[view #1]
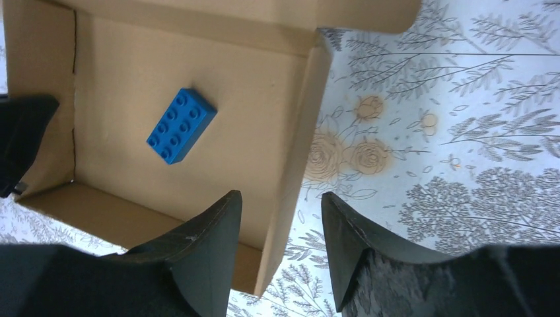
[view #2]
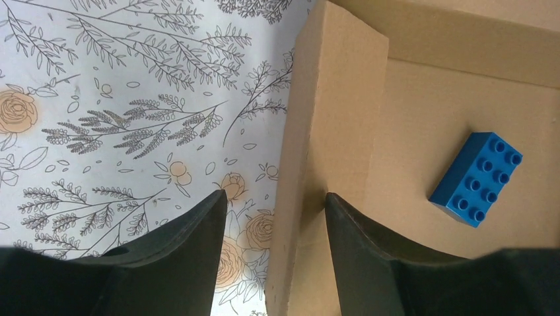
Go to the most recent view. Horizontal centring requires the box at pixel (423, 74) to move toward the left.
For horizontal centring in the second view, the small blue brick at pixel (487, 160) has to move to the left.
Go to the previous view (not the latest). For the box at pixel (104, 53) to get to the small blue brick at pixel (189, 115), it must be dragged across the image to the right.
